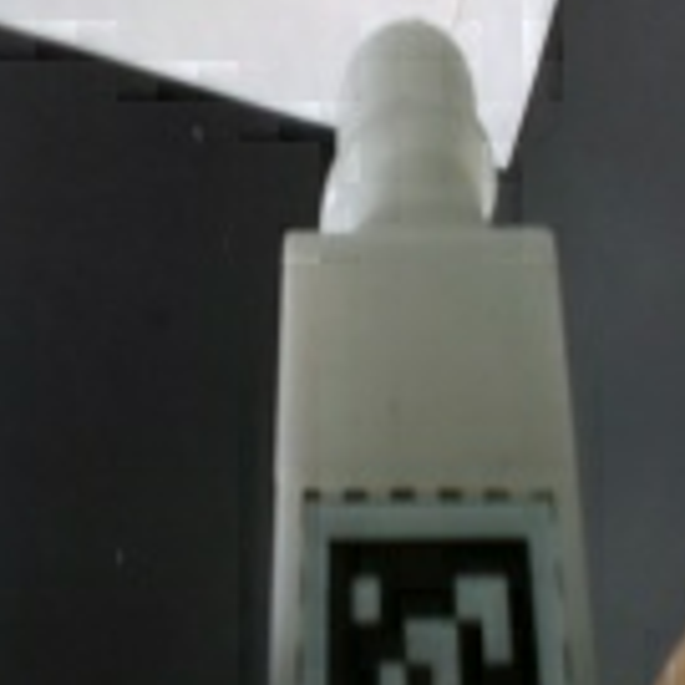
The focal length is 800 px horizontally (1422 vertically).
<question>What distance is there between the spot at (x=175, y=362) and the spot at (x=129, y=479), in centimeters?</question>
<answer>4.4 centimeters.</answer>
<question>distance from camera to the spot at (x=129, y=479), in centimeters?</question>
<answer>30.0 centimeters.</answer>
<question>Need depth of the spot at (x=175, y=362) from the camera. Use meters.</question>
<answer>0.272 meters.</answer>
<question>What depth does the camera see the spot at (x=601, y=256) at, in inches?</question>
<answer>9.8 inches.</answer>
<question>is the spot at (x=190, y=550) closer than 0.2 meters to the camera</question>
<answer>No.</answer>
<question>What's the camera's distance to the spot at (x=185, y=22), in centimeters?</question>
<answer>17.9 centimeters.</answer>
